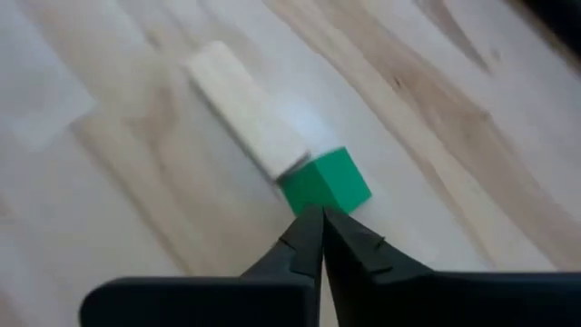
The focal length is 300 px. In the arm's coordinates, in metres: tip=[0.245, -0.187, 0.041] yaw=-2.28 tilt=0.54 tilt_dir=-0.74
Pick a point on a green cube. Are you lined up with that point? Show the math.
Green cube: at (326, 184)
Spot straight below the gripper: (313, 216)
Offset right in the image ≈ 0.005 m
Offset up in the image ≈ 0.015 m
Image right, in the arm's axes = (cos(yaw), sin(yaw)) = (cos(-2.28), sin(-2.28)) = (-0.651, -0.759)
Image up, in the arm's axes = (-sin(yaw), cos(yaw)) = (0.759, -0.651)
Move = offset right · image right + offset up · image up = 0.005 · (-0.651, -0.759) + 0.015 · (0.759, -0.651) = (0.008, -0.014) m
Target = tip + move = (0.245, -0.187) + (0.008, -0.014) = (0.253, -0.201) m
Length of the move = √(0.008² + (-0.014)²) = 0.016 m
Lined up (within 0.02 m)? 0.016 < 0.02, so yes
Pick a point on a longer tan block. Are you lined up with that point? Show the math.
Longer tan block: at (246, 109)
Spot straight below the gripper: (313, 216)
Offset right in the image ≈ -0.036 m
Offset up in the image ≈ 0.057 m
Image right, in the arm's axes = (cos(yaw), sin(yaw)) = (cos(-2.28), sin(-2.28)) = (-0.651, -0.759)
Image up, in the arm's axes = (-sin(yaw), cos(yaw)) = (0.759, -0.651)
Move = offset right · image right + offset up · image up = -0.036 · (-0.651, -0.759) + 0.057 · (0.759, -0.651) = (0.067, -0.010) m
Target = tip + move = (0.245, -0.187) + (0.067, -0.010) = (0.312, -0.197) m
Length of the move = √(0.067² + (-0.010)²) = 0.068 m
Lined up (within 0.02 m)? 0.068 ≥ 0.02, so no
